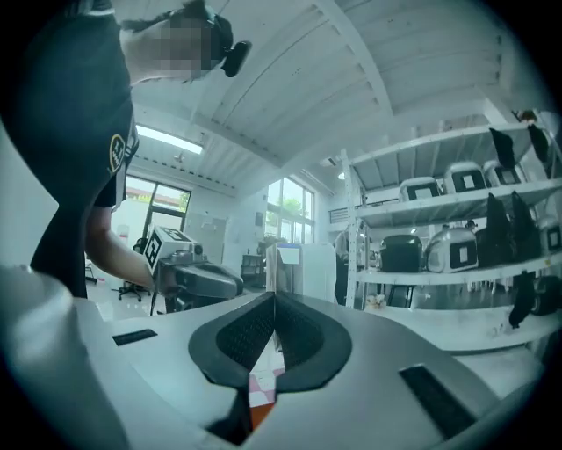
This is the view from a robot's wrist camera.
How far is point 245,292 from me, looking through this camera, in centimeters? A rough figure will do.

It's roughly 263 cm from the lens.

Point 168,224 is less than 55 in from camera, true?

no

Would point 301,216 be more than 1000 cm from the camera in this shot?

no

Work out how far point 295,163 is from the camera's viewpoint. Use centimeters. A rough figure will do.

I'd say 218 cm.

